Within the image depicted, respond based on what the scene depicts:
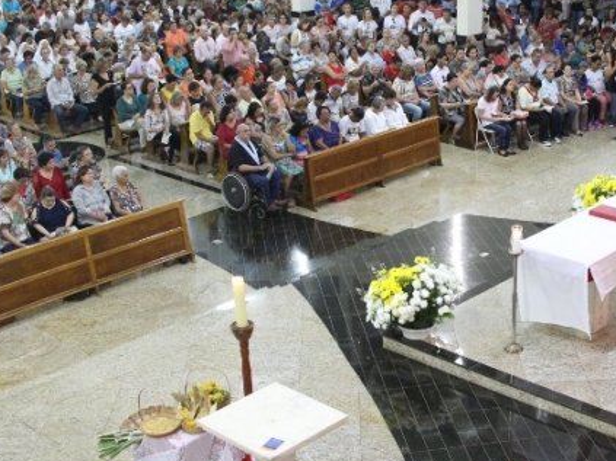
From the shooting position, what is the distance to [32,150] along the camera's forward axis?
39.8 feet

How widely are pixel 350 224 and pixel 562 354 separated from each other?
3.88 m

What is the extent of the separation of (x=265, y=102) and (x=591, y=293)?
5.54m

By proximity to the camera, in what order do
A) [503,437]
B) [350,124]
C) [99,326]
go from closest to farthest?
1. [503,437]
2. [99,326]
3. [350,124]

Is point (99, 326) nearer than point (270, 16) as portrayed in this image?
Yes

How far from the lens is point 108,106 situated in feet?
49.7

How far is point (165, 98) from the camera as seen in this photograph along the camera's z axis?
1411 cm

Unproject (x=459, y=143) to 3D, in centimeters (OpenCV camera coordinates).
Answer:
(203, -117, 1426)

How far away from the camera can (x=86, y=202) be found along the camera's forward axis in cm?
1067

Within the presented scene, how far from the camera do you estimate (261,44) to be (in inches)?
697

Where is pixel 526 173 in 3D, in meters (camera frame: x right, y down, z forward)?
(2.67, -0.70, 12.95)

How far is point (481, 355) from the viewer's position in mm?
8268

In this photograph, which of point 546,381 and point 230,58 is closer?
point 546,381

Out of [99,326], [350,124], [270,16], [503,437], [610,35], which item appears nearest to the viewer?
[503,437]

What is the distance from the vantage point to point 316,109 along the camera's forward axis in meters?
13.2

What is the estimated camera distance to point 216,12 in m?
20.7

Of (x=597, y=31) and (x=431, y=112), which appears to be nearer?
(x=431, y=112)

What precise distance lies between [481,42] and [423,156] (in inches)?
244

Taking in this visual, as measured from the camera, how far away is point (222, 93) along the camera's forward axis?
13.6m

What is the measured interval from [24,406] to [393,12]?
44.9ft

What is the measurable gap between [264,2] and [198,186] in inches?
393

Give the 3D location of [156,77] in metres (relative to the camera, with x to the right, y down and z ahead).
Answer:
(-2.11, -2.15, 15.53)

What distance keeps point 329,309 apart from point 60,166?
12.8 ft
